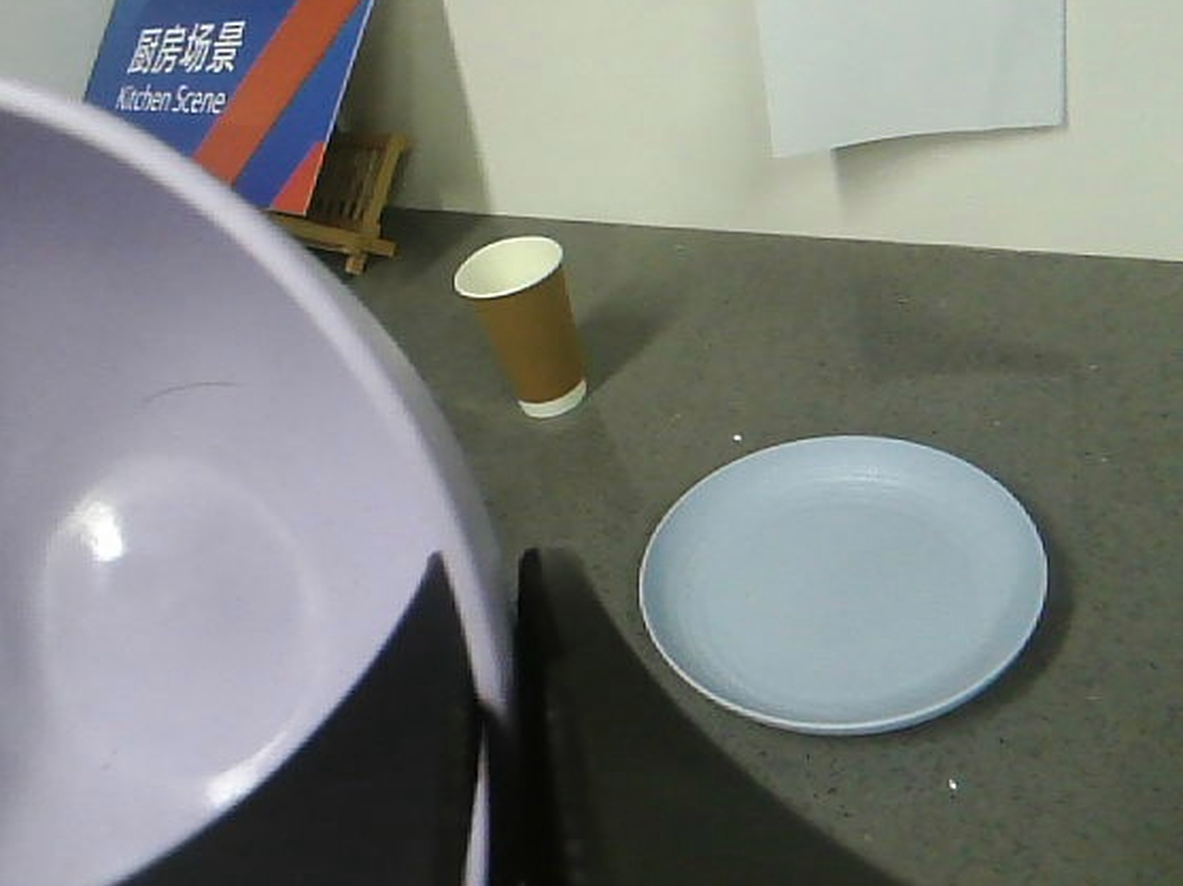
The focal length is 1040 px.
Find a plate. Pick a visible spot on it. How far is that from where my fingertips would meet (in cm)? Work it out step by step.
Where the fingertips would meet: pixel (509, 624), depth ~ 12.0 cm
Plate: pixel (839, 583), depth ~ 62.2 cm
Ahead = object depth - fingertip depth = 62.2 - 12.0 = 50.2 cm
Right of the fingertips ~ 19.6 cm
Down from the fingertips ~ 10.0 cm
Total distance = sqrt(ahead**2 + right**2 + down**2) = sqrt(50.2**2 + 19.6**2 + 10.0**2) = 54.8 cm
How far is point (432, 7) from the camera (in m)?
1.107
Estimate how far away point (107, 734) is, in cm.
16.9
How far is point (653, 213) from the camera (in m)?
1.085
